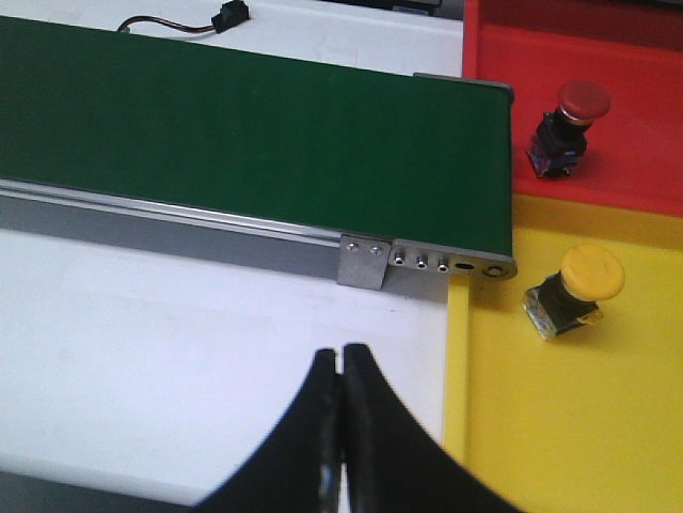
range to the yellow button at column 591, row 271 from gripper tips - 26 cm
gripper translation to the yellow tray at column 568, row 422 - 15 cm to the right, 16 cm down, 19 cm forward
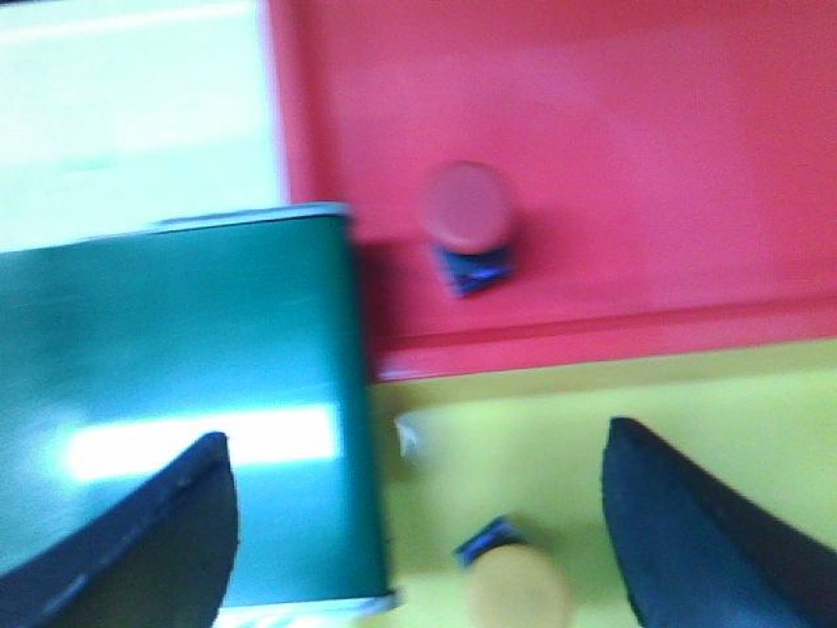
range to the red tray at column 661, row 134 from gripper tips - 28 cm
